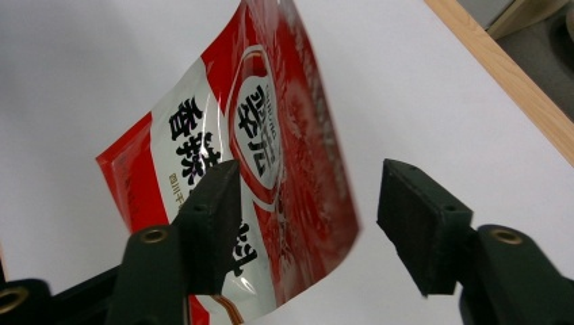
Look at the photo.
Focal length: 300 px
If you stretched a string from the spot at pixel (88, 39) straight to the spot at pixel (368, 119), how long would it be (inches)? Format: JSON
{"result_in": 11.1}
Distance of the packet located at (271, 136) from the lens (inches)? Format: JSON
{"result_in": 5.6}
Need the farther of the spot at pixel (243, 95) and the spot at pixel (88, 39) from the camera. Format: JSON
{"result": "spot at pixel (88, 39)"}
